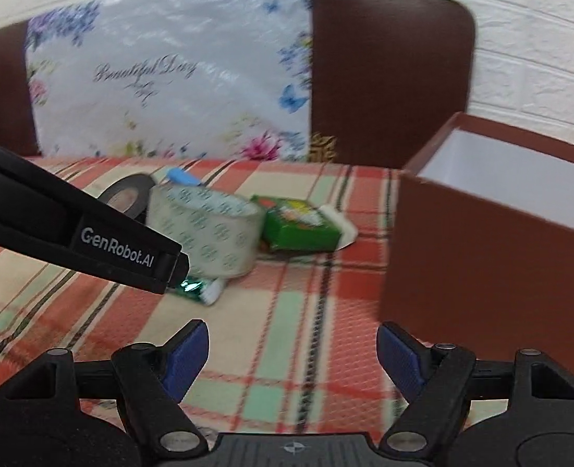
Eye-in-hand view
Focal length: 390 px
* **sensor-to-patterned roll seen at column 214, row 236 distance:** 24.9 cm
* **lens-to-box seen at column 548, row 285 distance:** 16.0 cm
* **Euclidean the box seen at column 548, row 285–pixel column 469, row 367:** 11.8 cm
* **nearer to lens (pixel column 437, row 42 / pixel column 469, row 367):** pixel column 469, row 367
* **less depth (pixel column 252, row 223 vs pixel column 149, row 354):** pixel column 149, row 354
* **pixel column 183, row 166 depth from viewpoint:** 47.8 cm
